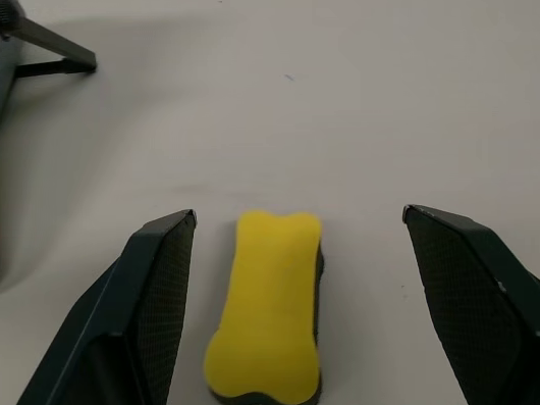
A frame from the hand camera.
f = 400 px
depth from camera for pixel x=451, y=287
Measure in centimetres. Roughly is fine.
approximately 8 centimetres
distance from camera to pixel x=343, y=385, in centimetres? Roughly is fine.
approximately 13 centimetres
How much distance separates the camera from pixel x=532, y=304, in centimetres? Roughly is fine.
approximately 6 centimetres
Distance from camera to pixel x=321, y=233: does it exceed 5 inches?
yes
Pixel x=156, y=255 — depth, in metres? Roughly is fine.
approximately 0.07 metres
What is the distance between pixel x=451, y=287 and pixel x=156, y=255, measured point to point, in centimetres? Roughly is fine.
approximately 6 centimetres
